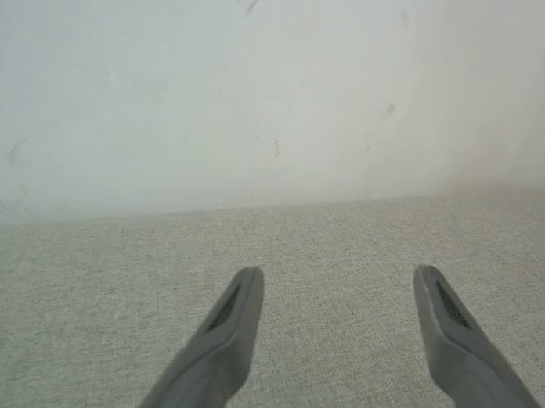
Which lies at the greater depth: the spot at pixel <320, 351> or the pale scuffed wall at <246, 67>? the pale scuffed wall at <246, 67>
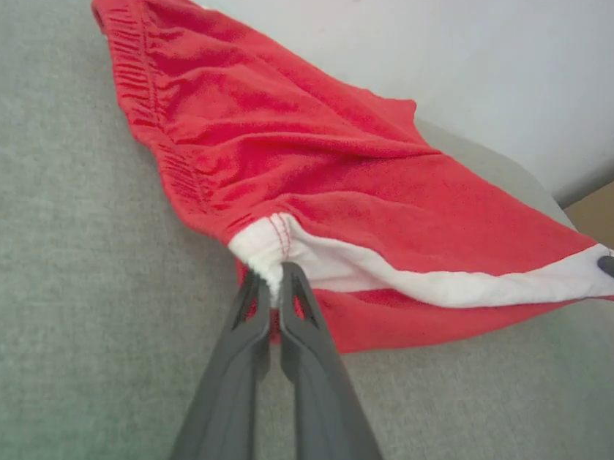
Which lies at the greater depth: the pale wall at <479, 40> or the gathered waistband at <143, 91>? the pale wall
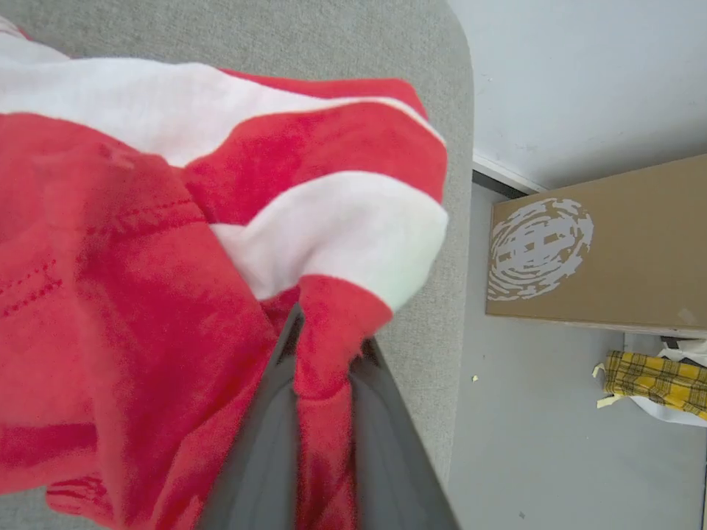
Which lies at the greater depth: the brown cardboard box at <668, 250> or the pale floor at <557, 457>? the pale floor
